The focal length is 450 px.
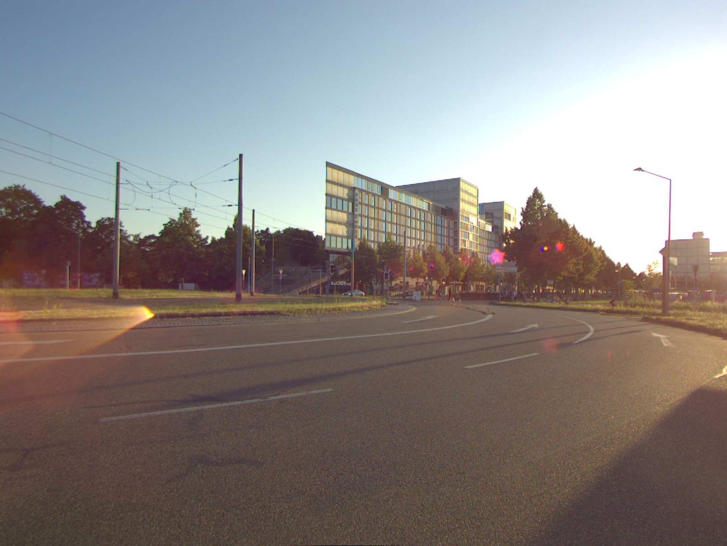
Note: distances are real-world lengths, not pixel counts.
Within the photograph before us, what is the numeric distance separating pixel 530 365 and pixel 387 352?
2.68 meters

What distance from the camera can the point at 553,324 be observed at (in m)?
17.1

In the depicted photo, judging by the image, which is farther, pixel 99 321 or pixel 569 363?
pixel 99 321

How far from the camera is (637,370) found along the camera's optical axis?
8.16m

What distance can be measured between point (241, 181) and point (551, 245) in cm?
4561

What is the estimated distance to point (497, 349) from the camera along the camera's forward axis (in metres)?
9.94

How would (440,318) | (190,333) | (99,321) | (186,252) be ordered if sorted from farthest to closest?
(186,252) > (440,318) > (99,321) > (190,333)

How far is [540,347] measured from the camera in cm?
1057

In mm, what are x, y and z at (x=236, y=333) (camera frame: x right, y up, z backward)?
(-3195, -1456, -11123)

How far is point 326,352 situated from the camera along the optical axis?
8745mm

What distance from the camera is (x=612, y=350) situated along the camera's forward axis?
10428 millimetres

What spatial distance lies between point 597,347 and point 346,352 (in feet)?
20.8

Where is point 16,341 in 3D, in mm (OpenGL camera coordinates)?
(-7011, -1337, -8814)

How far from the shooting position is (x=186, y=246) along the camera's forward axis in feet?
228

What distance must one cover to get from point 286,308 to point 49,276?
252ft

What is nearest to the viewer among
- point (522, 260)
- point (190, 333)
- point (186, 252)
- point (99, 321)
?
point (190, 333)

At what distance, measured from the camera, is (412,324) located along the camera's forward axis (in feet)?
48.7

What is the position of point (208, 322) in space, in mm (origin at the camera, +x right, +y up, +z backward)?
(-4609, -1429, -13166)

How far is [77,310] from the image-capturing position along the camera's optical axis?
15.7m

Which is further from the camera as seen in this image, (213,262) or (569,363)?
(213,262)

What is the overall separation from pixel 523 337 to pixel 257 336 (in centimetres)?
713

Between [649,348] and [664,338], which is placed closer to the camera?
[649,348]

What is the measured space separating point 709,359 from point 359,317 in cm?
1042
